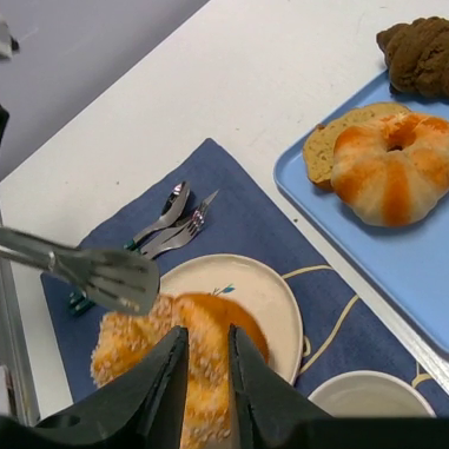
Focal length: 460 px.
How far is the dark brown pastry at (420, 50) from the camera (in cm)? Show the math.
Physical size ≈ 7.6 cm
Opposite edges: (413, 22), (434, 97)
Apparent size = √((434 - 413)² + (97 - 22)²) = 78 px
Depth = focal length × physical size / apparent size = 460 × 7.6 / 78 = 44.8 cm
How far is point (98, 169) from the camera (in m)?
0.703
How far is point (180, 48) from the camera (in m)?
0.760
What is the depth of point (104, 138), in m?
0.740
